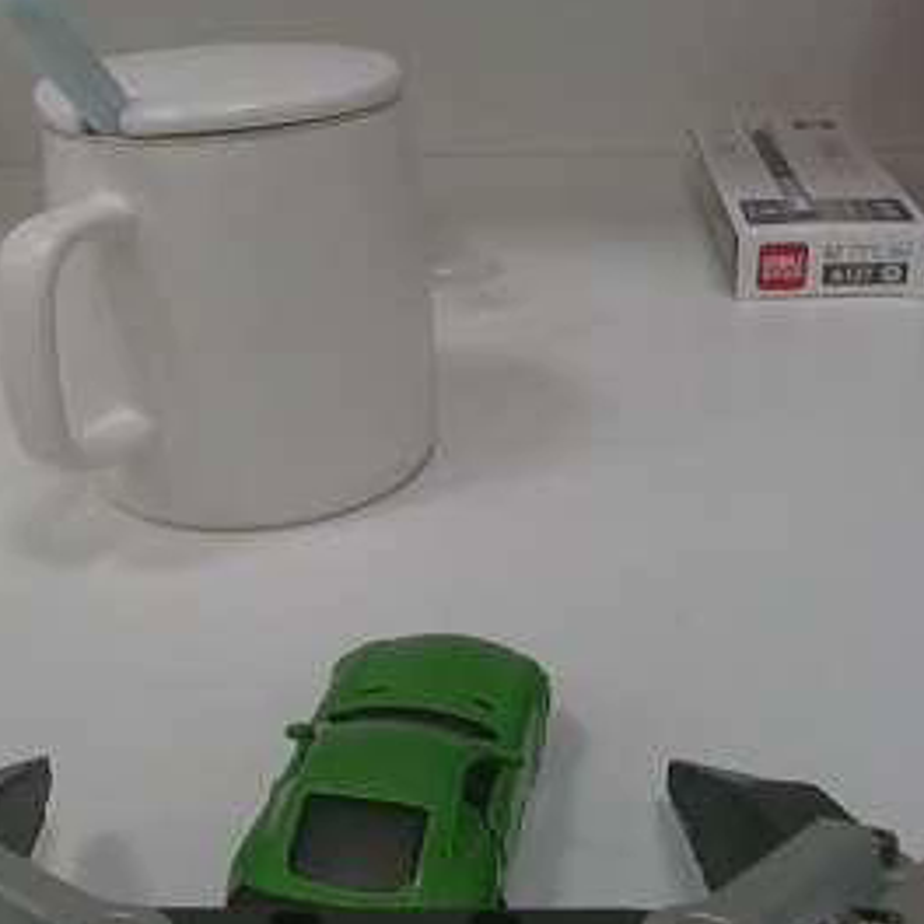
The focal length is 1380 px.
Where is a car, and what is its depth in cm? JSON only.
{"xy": [397, 764], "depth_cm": 20.2}
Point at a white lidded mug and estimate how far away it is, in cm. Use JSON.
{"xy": [232, 281], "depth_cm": 29.1}
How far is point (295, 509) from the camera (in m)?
0.315
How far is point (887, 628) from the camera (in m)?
0.265
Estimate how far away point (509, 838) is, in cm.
20.5
